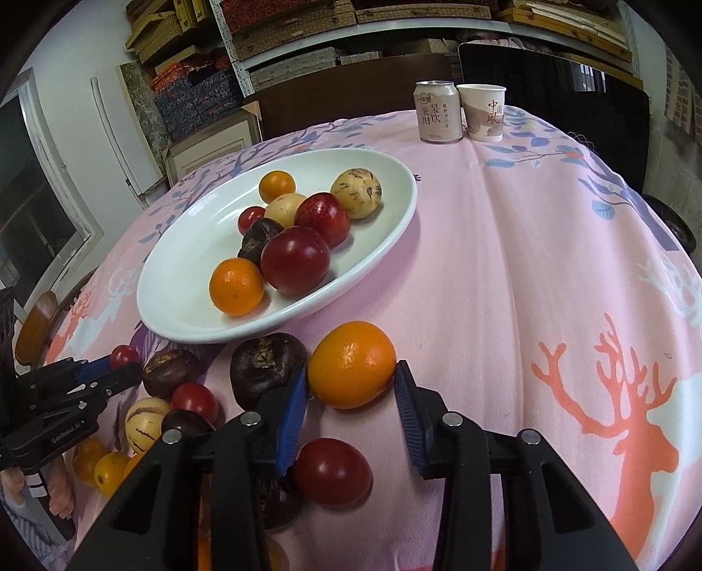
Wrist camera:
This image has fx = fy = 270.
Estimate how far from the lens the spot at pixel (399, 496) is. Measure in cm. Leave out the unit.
8.9
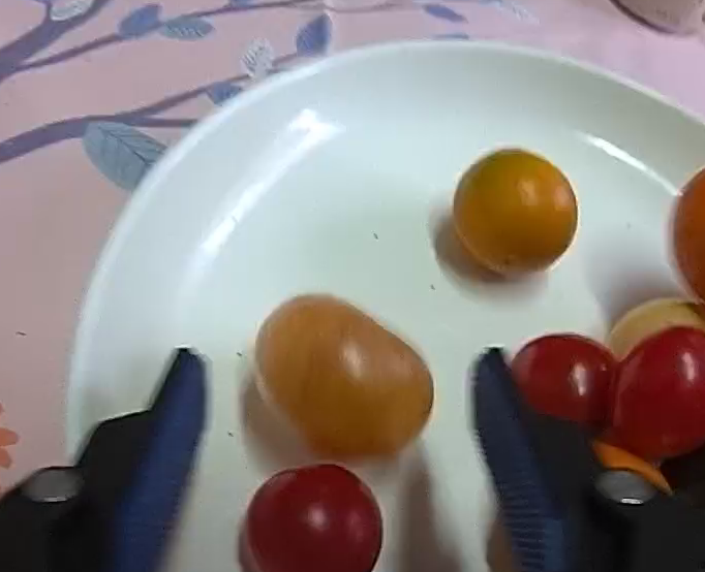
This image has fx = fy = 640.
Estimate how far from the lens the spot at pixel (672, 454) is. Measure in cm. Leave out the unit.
13.7
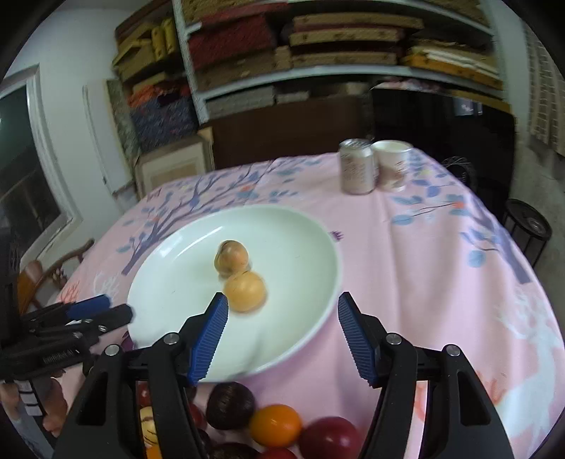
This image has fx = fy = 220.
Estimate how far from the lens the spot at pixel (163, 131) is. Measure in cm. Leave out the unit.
118.3
